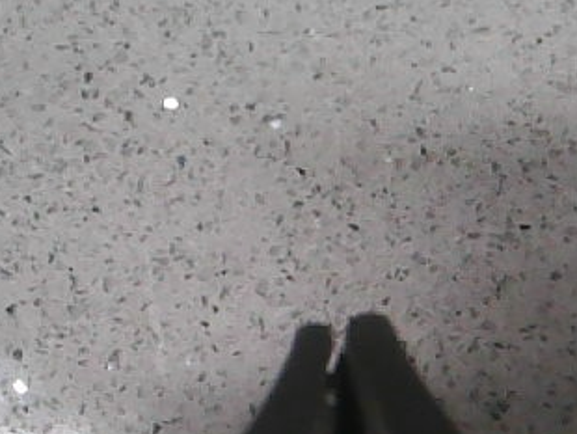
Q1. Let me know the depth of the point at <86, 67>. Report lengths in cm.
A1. About 24.2 cm from the camera.

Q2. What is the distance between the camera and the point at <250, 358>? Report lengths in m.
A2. I'd say 0.233 m.

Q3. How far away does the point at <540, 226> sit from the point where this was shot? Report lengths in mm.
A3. 238 mm, roughly.

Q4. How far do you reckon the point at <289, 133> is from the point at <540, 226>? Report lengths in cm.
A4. Roughly 7.0 cm in a straight line.

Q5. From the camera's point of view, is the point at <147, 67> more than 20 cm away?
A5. Yes

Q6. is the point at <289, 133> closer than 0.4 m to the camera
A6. Yes

